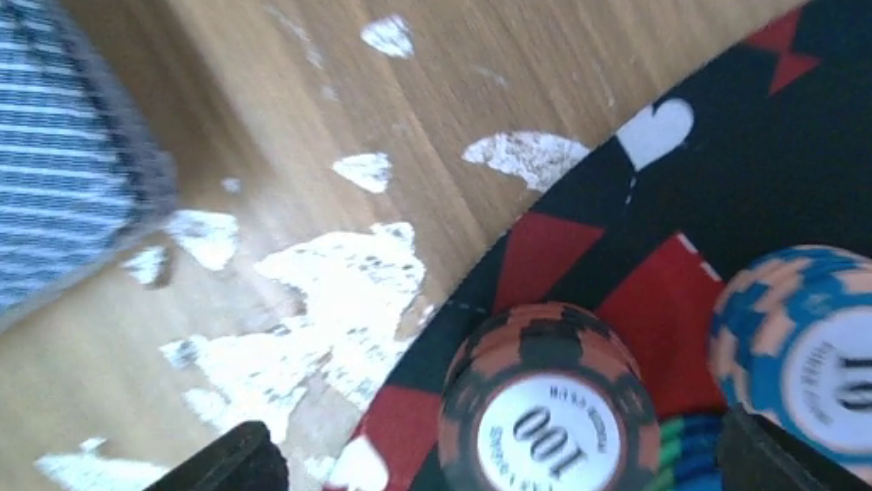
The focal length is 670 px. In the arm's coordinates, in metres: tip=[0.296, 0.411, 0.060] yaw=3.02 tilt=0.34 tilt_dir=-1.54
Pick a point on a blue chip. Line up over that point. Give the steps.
Blue chip: at (867, 362)
Going straight down, the gripper lands at: (509, 395)
Gap right in the image: about 0.064 m
Gap up in the image: about 0.005 m
Image right, in the arm's axes = (cos(yaw), sin(yaw)) = (cos(3.02), sin(3.02)) = (-0.993, 0.121)
Image up, in the arm's axes = (-sin(yaw), cos(yaw)) = (-0.121, -0.993)
Move = gap right * image right + gap up * image up = 0.064 * (-0.993, 0.121) + 0.005 * (-0.121, -0.993) = (-0.064, 0.003) m
New position = tip + move = (0.296, 0.411) + (-0.064, 0.003) = (0.232, 0.414) m
Length of the move = sqrt((-0.064)^2 + 0.003^2) = 0.064 m
Lined up before the move (within 0.02 m)? 0.064 >= 0.02, so no
